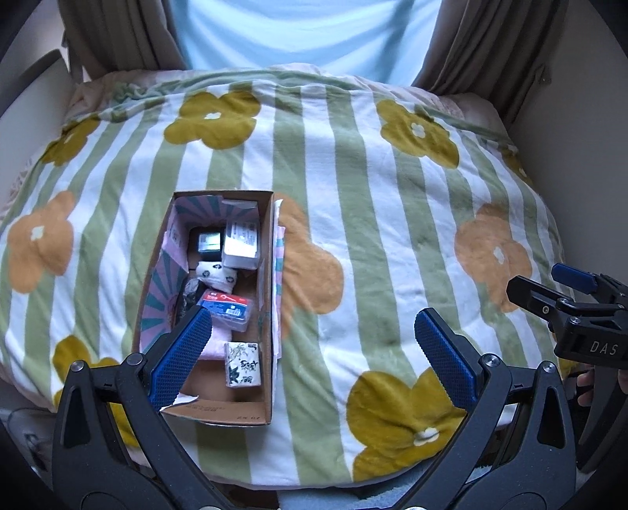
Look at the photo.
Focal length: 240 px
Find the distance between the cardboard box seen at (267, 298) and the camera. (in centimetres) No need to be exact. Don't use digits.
twenty-eight centimetres
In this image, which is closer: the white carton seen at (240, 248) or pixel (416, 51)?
the white carton seen at (240, 248)
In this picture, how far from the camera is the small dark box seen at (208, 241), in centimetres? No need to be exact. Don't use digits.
thirty-seven centimetres
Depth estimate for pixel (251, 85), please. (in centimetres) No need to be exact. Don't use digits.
fifty-seven centimetres
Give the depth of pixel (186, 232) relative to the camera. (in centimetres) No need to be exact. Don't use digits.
thirty-nine centimetres
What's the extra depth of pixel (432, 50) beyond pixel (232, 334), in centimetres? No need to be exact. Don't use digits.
twenty-nine centimetres
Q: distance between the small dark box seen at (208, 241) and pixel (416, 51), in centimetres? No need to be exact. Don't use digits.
one hundred ten centimetres
